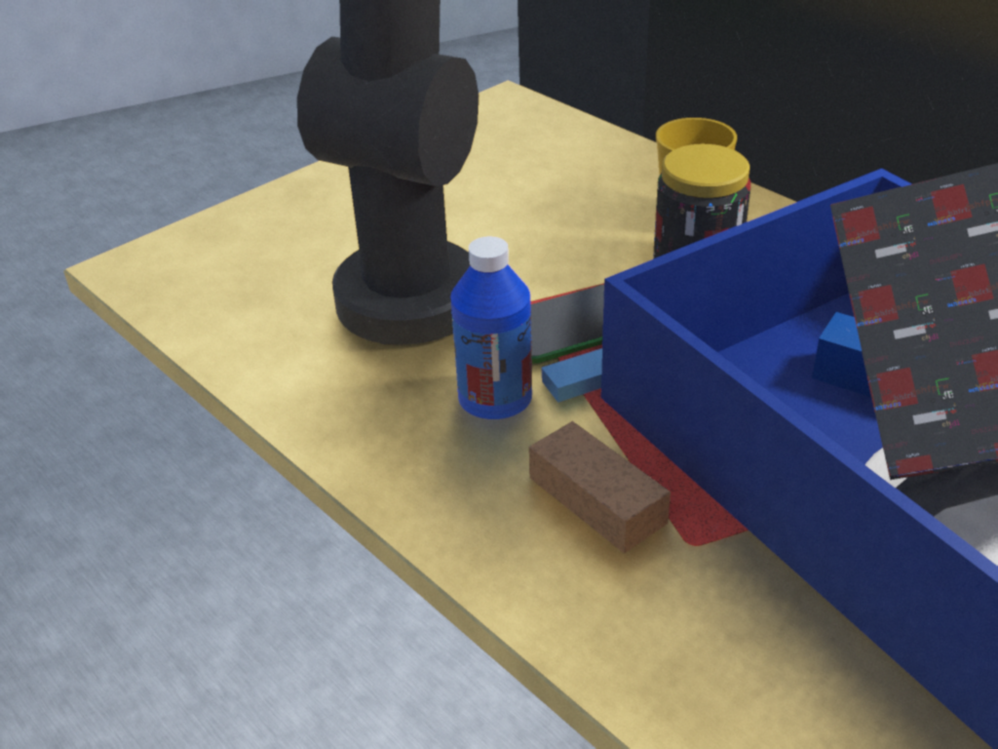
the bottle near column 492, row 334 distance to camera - 879 mm
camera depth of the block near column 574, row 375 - 948 mm
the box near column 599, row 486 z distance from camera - 820 mm
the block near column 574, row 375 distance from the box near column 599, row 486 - 151 mm
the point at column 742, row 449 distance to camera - 795 mm
